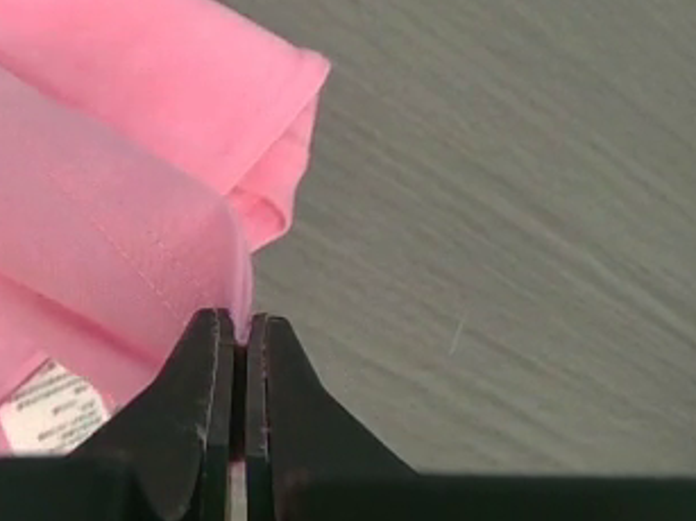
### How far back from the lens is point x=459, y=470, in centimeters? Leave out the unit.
34.7

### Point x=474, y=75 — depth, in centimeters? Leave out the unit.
35.5

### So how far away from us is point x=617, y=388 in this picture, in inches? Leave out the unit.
15.3

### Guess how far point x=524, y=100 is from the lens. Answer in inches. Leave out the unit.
14.5

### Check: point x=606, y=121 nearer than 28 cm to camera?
No.

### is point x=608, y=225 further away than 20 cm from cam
Yes.

